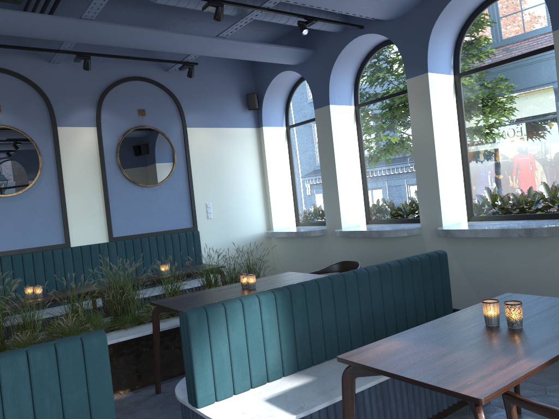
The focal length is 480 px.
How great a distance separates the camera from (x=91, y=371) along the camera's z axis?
2.17 meters

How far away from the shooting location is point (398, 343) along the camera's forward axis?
7.29 feet

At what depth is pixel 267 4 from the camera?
4.97 m

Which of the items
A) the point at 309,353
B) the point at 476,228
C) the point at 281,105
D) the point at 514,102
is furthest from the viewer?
the point at 281,105

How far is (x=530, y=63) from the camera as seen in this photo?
4852 mm

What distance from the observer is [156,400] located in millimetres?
3804

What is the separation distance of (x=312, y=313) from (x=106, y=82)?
497cm

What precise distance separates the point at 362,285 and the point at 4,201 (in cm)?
462

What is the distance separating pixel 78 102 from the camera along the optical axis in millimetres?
6279

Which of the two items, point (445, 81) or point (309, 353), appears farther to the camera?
point (445, 81)

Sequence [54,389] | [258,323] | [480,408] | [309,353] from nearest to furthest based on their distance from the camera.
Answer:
1. [480,408]
2. [54,389]
3. [258,323]
4. [309,353]

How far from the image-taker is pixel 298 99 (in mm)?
7816

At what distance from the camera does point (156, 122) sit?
6889 millimetres

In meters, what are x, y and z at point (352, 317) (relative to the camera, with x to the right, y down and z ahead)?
(0.47, 0.70, 3.12)

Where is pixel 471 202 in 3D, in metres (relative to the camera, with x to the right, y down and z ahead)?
(2.18, -0.08, 5.50)

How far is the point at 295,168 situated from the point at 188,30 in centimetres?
274

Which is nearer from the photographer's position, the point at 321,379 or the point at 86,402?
the point at 86,402

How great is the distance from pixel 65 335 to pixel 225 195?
383cm

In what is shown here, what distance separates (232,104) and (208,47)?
71.8 inches

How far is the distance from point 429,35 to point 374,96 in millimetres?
1428

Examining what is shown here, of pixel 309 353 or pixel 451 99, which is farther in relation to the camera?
pixel 451 99

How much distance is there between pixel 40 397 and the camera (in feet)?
6.69

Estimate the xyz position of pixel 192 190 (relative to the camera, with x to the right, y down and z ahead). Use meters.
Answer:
(-1.28, -0.28, 7.14)
